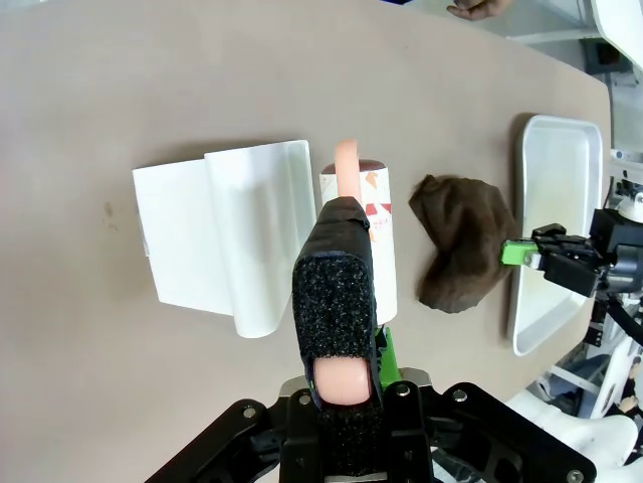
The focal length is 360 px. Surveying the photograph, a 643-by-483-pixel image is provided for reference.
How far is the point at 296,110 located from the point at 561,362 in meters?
2.523

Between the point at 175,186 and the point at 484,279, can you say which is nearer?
the point at 175,186

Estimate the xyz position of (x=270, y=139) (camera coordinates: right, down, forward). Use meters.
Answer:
(-0.046, -0.096, 0.277)

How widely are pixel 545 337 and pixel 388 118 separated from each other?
48.1 cm

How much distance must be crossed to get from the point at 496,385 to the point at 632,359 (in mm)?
2349

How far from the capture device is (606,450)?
0.544m

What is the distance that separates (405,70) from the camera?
1.053ft

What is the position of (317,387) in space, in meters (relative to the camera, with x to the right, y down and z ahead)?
(-0.003, 0.035, 0.094)

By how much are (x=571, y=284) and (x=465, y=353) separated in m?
0.231

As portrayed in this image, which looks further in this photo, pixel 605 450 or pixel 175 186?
pixel 605 450

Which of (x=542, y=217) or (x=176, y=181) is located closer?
(x=176, y=181)

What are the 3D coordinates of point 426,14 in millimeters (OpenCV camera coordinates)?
(104, -260, 315)

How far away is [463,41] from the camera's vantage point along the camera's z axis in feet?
1.142

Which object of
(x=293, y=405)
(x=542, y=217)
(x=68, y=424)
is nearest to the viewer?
(x=293, y=405)

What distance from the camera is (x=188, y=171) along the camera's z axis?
20.7 cm

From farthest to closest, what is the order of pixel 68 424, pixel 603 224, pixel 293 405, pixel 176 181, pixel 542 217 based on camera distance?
1. pixel 542 217
2. pixel 603 224
3. pixel 68 424
4. pixel 176 181
5. pixel 293 405

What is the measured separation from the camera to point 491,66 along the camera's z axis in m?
0.379

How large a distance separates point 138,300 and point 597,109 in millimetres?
843

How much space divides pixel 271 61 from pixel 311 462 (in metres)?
0.278

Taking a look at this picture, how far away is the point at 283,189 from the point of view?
0.222 m

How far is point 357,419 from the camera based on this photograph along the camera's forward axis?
94 mm

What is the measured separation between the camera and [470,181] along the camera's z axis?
1.132 feet

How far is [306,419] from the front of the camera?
9.4 cm
